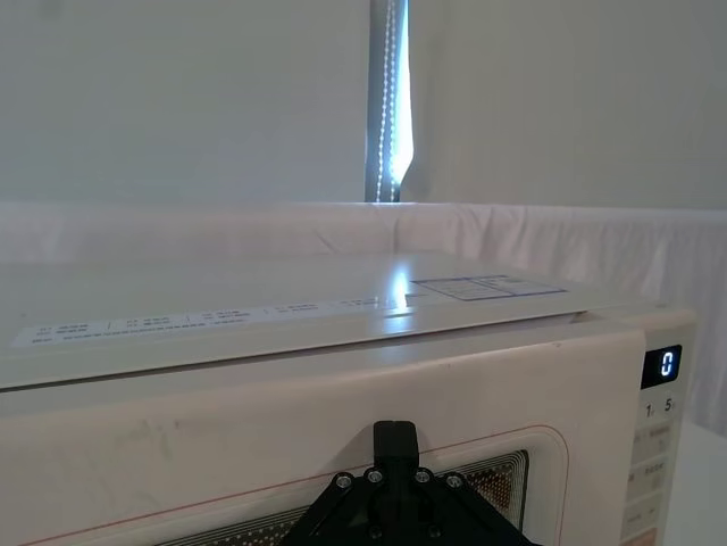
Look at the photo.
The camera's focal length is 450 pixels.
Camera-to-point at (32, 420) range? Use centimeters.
approx. 14.5 cm
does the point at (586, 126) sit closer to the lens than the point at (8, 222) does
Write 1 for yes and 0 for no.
0
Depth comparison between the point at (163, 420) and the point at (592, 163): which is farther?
the point at (592, 163)
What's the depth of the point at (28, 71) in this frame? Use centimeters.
approx. 53.3 cm
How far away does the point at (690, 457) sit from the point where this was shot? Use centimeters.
approx. 58.2 cm
